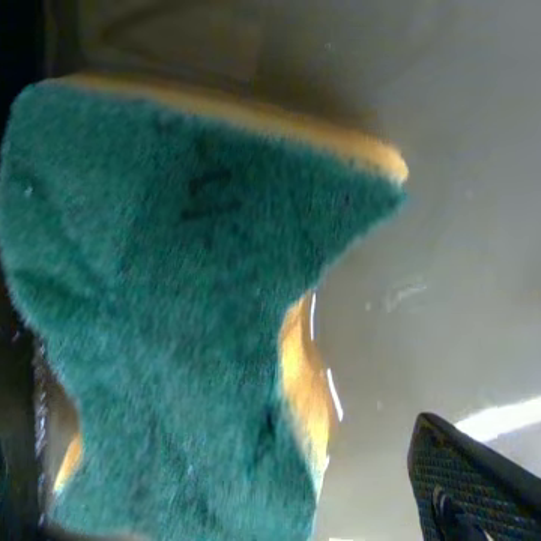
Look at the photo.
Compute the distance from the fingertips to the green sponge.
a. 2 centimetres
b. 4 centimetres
b. 4 centimetres
